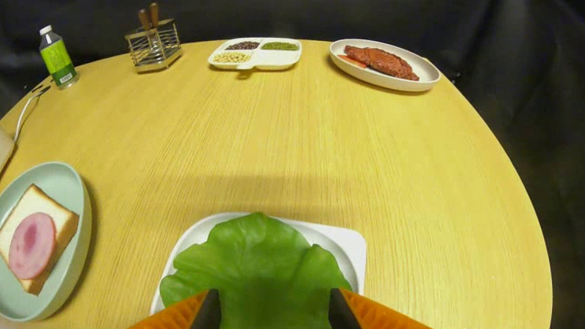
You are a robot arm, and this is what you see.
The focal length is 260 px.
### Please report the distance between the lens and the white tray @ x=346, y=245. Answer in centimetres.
18.3 centimetres

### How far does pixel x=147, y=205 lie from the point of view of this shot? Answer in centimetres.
20.7 centimetres

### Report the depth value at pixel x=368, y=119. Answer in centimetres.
31.9 centimetres

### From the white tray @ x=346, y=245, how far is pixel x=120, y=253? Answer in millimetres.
187 millimetres

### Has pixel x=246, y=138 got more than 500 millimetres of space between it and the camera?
nope

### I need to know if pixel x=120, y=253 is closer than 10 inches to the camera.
yep

